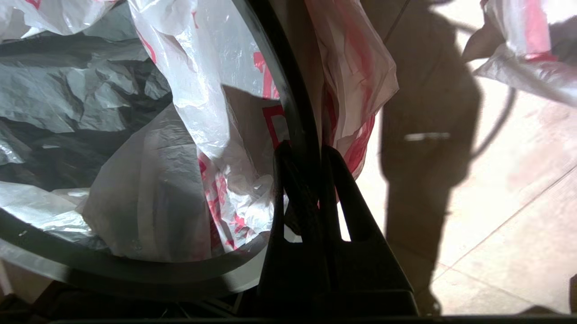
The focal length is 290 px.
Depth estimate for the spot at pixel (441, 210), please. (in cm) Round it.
45 cm
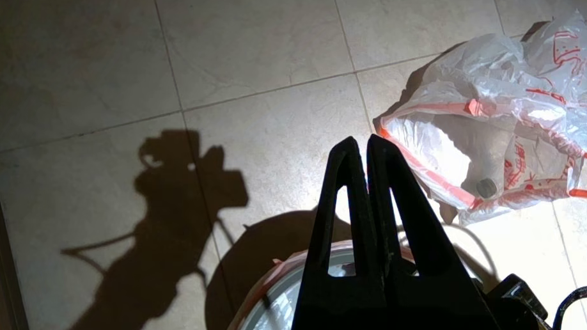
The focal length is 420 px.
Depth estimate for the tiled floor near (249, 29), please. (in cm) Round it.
72 cm
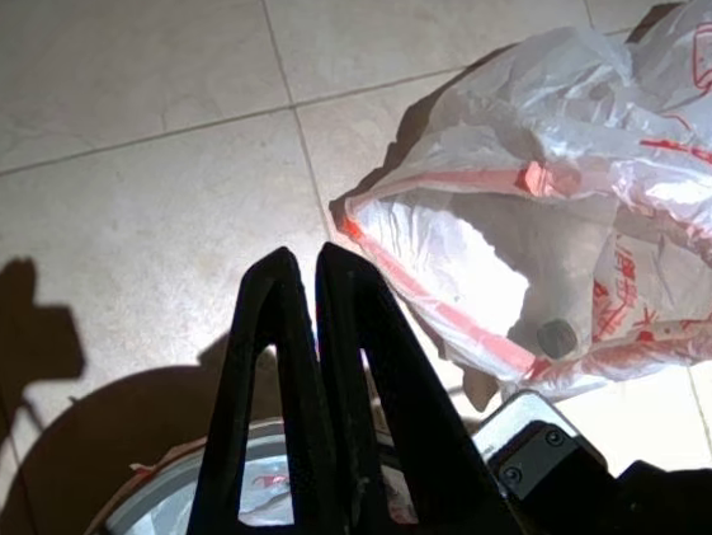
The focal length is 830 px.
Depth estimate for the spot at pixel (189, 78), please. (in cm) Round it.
70 cm
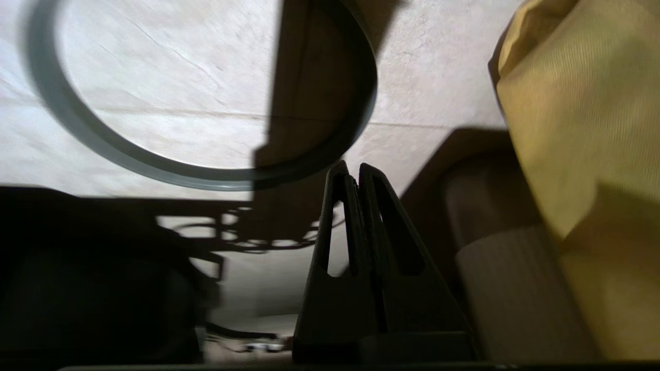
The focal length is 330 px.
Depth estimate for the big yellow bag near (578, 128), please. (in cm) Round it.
23 cm
